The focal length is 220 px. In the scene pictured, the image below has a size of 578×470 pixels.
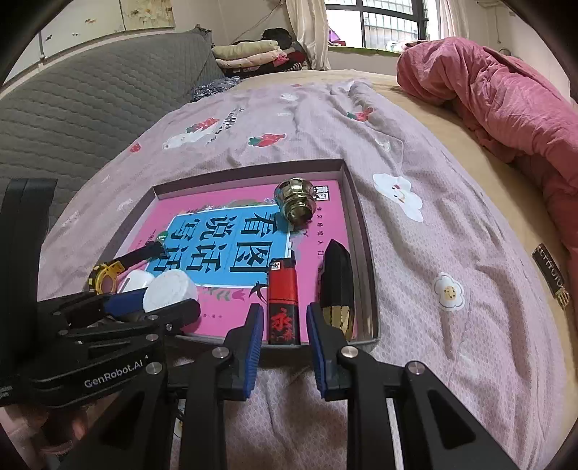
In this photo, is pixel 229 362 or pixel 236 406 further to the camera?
pixel 236 406

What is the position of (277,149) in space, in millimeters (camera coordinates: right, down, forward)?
(-17, -180, 357)

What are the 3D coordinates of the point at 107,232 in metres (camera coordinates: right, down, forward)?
(-0.312, -0.035, 0.289)

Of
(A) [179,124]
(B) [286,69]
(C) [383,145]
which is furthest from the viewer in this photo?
(B) [286,69]

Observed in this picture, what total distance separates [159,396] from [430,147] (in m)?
0.424

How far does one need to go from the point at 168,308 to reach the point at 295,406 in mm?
110

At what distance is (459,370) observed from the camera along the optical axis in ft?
0.386

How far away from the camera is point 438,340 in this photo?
0.141 meters

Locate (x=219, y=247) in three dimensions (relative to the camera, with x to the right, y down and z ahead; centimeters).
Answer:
(-7.2, -0.5, 22.6)

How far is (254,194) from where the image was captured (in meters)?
0.284

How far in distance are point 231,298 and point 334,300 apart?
0.292ft

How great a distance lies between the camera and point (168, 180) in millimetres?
359

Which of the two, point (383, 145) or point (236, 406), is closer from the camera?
point (236, 406)

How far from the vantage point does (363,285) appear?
0.514 ft

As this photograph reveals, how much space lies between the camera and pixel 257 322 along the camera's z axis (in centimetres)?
10.4

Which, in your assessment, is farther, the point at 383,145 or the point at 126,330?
the point at 383,145

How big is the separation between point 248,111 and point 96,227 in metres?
0.482

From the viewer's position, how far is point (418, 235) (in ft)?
0.640

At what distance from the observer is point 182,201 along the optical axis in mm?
305

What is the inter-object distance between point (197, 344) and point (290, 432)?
0.090m

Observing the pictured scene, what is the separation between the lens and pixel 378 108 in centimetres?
39.1

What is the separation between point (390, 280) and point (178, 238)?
0.787 feet

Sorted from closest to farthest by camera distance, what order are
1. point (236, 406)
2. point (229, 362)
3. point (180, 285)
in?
1. point (229, 362)
2. point (236, 406)
3. point (180, 285)
